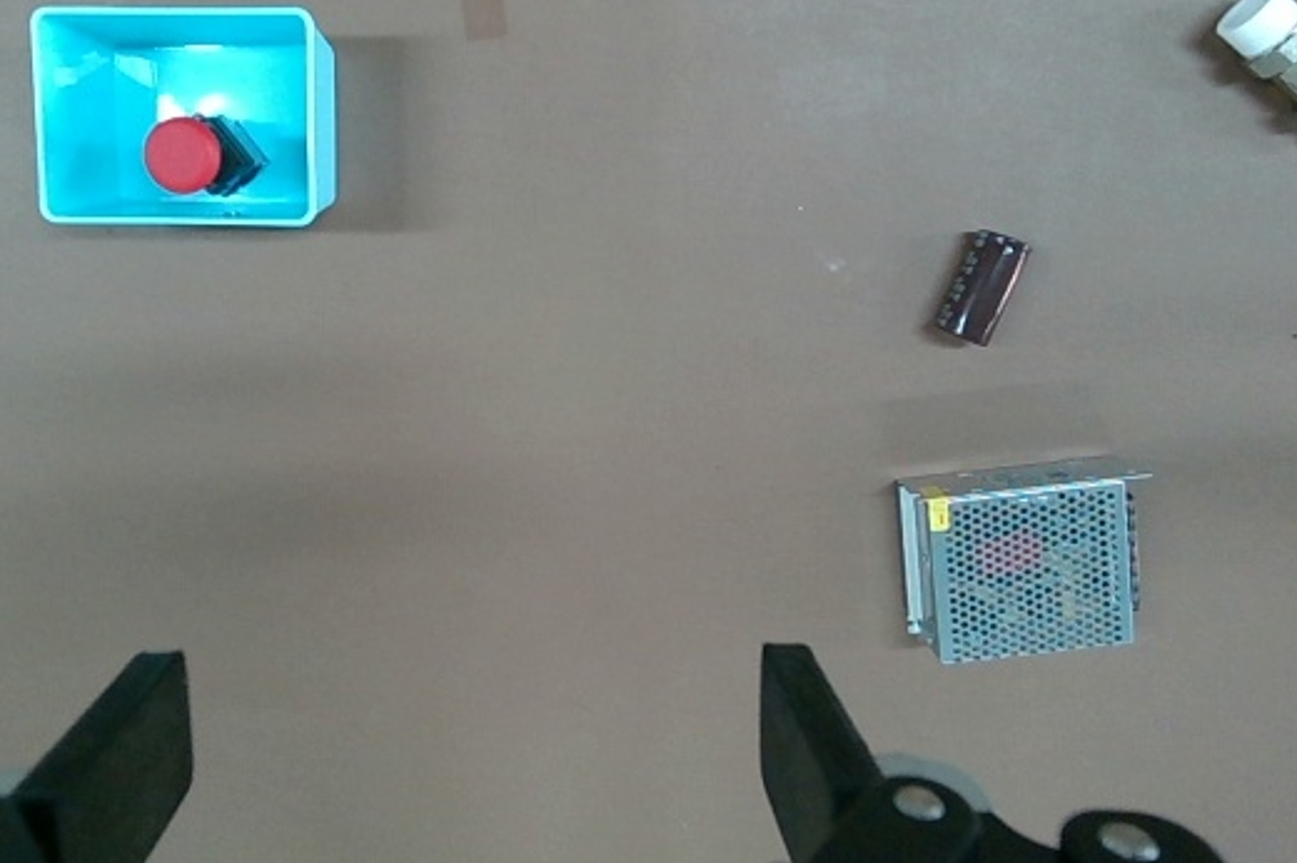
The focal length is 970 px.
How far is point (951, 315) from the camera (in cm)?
54.2
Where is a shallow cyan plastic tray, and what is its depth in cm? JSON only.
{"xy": [120, 71], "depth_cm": 54.5}
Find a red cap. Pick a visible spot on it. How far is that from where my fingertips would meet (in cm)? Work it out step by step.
Where the fingertips would meet: pixel (480, 670), depth ≈ 16.4 cm
Red cap: pixel (180, 145), depth ≈ 47.6 cm
Ahead = object depth - fingertip depth = 47.6 - 16.4 = 31.2 cm
Right of the fingertips ≈ -16.8 cm
Down from the fingertips ≈ -14.1 cm
Straight-line distance = sqrt(ahead^2 + right^2 + down^2) = sqrt(31.2^2 + (-16.8)^2 + (-14.1)^2) = 38.1 cm
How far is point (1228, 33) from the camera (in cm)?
51.3
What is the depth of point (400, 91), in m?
0.548
